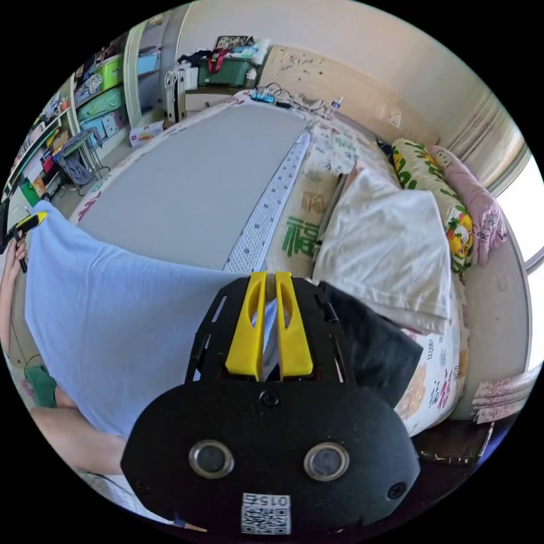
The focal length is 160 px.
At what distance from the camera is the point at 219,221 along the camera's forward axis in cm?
36.6

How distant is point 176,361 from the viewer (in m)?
0.23

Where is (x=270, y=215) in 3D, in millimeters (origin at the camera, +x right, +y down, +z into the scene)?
(-10, -170, 414)

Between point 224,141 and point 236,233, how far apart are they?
50.4 cm

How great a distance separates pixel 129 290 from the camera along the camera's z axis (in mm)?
245

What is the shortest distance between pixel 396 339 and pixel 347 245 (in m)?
0.22

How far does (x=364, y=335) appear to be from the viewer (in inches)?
7.92

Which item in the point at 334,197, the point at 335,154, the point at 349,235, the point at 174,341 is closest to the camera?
the point at 174,341

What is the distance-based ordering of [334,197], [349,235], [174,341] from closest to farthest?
[174,341]
[349,235]
[334,197]

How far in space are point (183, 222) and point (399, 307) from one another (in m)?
0.54

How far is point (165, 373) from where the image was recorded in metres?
0.22

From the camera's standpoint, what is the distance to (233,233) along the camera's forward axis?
0.36 meters

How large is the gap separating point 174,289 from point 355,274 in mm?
360

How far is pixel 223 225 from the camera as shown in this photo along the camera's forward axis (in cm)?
36.5

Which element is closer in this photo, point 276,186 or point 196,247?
point 196,247

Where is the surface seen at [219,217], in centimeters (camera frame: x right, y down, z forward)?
(-13.5, -15.1, 37.0)

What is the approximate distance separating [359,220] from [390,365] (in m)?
0.33

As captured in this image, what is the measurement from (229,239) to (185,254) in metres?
0.10

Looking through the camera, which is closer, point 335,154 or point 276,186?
point 276,186

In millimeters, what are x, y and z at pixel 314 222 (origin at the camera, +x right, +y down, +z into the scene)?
(120, -163, 447)

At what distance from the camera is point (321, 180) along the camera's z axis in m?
0.54

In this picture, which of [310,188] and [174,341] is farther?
[310,188]

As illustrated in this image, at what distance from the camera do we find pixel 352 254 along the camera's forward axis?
323 mm
